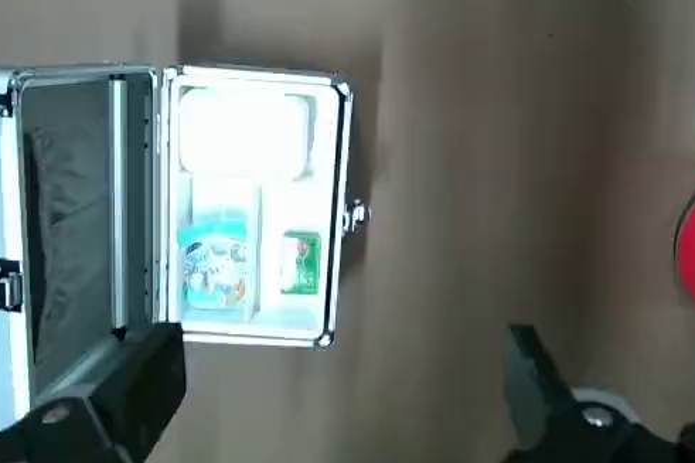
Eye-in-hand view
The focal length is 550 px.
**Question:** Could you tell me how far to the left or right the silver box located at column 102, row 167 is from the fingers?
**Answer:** 0.219 meters left

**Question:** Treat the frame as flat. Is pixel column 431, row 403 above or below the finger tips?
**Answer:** below

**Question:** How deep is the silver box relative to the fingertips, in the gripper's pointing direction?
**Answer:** approximately 0.285 meters

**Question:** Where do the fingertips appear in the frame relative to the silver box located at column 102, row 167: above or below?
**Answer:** below

